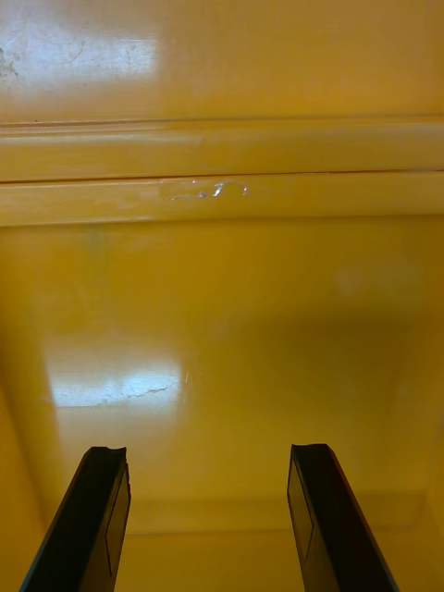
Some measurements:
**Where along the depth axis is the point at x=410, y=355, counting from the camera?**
The camera is separated from the point at x=410, y=355 by 229 millimeters.

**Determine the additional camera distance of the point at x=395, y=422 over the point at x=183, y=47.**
The front-to-back separation from the point at x=183, y=47 back to the point at x=395, y=422 is 84 millimeters.

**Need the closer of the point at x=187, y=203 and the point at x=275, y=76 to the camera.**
Of the point at x=275, y=76 and the point at x=187, y=203, the one nearer the lens is the point at x=187, y=203.

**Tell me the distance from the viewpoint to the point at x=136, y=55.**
From where the picture was taken, the point at x=136, y=55 is about 167 millimeters away.

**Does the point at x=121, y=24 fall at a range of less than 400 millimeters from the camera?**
yes

